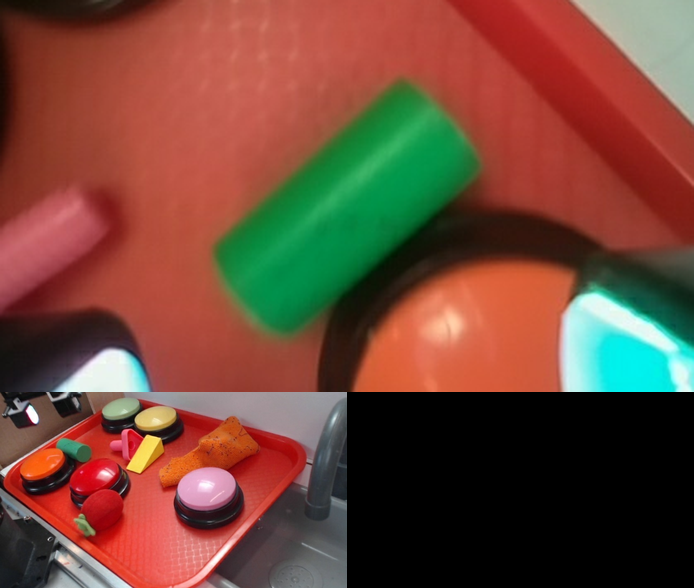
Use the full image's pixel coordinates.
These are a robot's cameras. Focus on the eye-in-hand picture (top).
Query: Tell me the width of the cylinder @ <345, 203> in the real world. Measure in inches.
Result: 1.1 in
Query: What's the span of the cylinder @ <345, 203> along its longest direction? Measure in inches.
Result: 2.4 in
